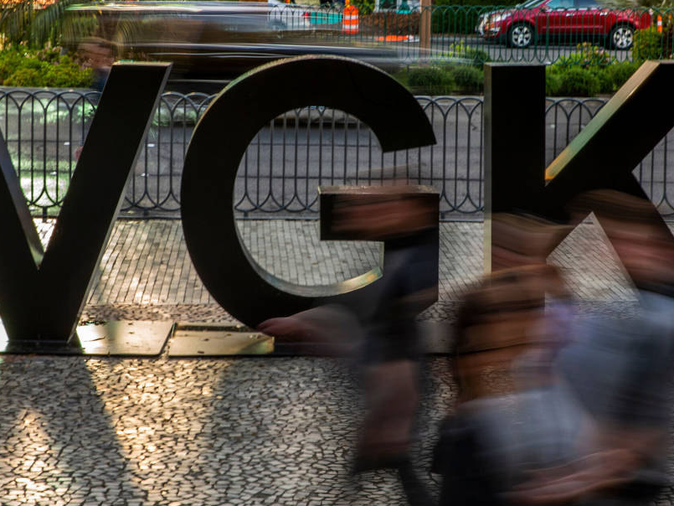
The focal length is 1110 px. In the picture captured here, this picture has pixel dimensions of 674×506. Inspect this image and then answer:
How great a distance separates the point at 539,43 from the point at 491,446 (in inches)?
874

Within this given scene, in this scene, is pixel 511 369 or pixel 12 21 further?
pixel 12 21

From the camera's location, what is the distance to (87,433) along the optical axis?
5754 millimetres

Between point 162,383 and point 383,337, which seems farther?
point 162,383

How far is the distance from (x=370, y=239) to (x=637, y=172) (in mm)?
7775

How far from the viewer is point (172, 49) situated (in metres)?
16.5

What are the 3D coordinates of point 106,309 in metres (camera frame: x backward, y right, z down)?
(-8.16, -1.69, 0.41)

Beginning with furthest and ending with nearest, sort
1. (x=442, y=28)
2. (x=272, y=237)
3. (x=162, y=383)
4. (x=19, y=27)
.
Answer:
(x=442, y=28), (x=19, y=27), (x=272, y=237), (x=162, y=383)

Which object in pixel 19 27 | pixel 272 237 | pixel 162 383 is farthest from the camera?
pixel 19 27

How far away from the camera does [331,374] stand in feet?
22.3

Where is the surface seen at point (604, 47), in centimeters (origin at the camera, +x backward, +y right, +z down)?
(-2424, 585, -450)

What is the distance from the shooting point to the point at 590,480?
3.47m

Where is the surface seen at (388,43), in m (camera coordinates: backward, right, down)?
(-20.96, 0.98, -3.97)

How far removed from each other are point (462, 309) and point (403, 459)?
0.70 m

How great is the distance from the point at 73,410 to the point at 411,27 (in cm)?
2006

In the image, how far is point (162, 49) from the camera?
1653 centimetres

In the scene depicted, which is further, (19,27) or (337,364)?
(19,27)

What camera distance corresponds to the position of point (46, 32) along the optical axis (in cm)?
2031

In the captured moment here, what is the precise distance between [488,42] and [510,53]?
671 millimetres

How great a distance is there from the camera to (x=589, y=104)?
53.0 feet

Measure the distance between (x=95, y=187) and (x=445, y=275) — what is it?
326 cm

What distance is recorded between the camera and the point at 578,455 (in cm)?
346

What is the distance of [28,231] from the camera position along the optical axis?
23.9 ft
